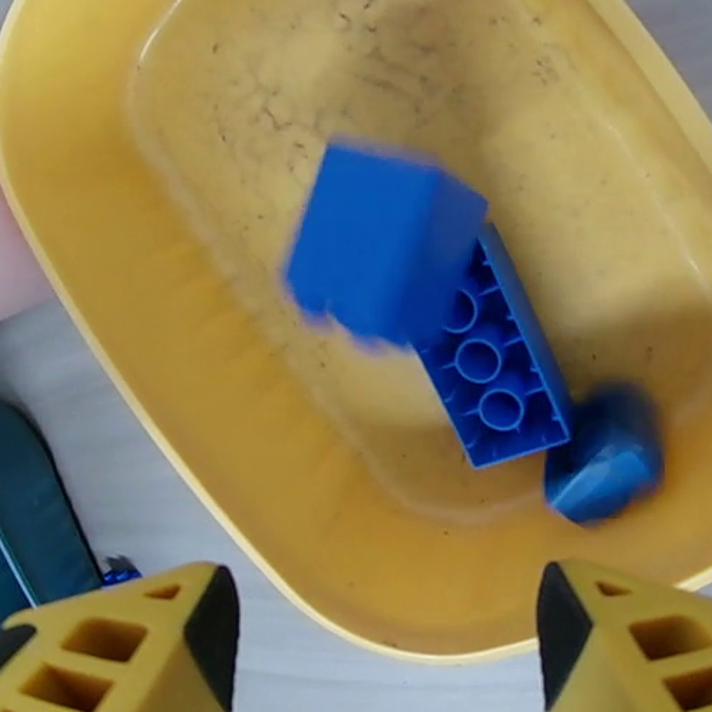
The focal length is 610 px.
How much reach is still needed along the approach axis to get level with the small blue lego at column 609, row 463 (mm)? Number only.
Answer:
48
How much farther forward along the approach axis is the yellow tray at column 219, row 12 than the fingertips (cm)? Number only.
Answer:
14.5
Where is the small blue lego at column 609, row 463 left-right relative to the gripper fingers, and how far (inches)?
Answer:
right 2.0
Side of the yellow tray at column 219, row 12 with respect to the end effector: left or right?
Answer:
left
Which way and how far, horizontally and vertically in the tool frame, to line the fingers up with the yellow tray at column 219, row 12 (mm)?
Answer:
left 61 and up 87
